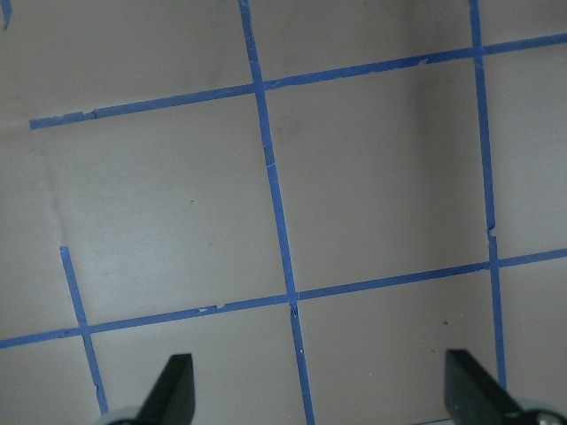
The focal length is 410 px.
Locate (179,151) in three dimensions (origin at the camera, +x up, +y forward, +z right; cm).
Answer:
(6.7, 45.2, -11.6)

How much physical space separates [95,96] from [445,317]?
46.9 centimetres

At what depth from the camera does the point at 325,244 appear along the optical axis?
1.552 ft

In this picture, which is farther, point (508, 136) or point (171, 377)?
point (508, 136)

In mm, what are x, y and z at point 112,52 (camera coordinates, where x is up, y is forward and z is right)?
(168, 433, -182)

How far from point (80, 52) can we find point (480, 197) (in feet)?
1.523

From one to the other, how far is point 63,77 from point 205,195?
193mm

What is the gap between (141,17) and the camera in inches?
16.84

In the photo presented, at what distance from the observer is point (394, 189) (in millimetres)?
464

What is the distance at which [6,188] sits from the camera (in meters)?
0.453

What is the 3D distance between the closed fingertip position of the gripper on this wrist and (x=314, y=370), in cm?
36.5

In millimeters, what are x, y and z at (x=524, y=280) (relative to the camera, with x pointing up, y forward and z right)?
(-80, 486, 282)

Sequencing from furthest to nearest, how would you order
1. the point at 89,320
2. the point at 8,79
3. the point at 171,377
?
the point at 89,320 → the point at 8,79 → the point at 171,377

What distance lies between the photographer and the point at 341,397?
50.6cm

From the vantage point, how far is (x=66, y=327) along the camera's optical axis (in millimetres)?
482

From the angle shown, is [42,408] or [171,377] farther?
[42,408]

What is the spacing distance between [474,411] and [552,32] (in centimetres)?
46.7

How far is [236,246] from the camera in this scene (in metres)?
0.471

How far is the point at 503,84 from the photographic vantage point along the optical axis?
448 millimetres

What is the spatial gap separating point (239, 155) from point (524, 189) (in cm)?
32.4

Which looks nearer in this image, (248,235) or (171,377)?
(171,377)

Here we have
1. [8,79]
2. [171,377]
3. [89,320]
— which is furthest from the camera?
[89,320]

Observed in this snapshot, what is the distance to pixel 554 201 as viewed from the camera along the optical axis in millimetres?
471

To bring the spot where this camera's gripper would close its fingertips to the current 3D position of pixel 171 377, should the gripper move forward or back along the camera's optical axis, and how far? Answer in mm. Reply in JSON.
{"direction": "back", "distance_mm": 33}

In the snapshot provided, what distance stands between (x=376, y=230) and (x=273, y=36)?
240 mm

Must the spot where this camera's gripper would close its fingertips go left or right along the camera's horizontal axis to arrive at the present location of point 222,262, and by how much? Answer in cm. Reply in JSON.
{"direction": "left", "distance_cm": 8.4}

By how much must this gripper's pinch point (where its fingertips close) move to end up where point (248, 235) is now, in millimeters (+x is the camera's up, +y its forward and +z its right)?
(31, 309, -54)
